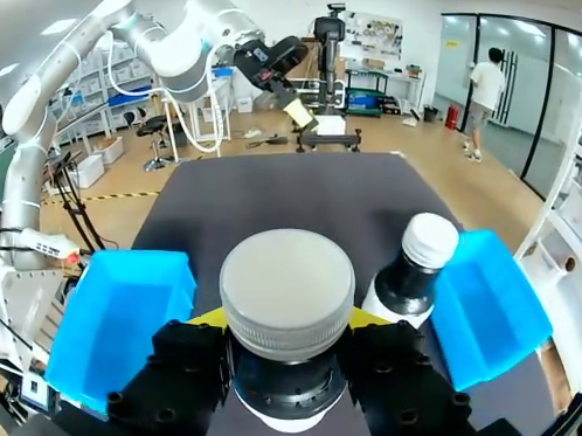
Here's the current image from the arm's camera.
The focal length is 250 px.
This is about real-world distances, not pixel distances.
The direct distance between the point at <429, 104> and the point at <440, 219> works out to 5.29m.
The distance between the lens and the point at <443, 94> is 3.66m.
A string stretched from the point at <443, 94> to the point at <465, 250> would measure 4.89m.
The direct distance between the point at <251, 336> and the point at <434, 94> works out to 5.48m.
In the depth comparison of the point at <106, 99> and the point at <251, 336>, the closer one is the point at <251, 336>.
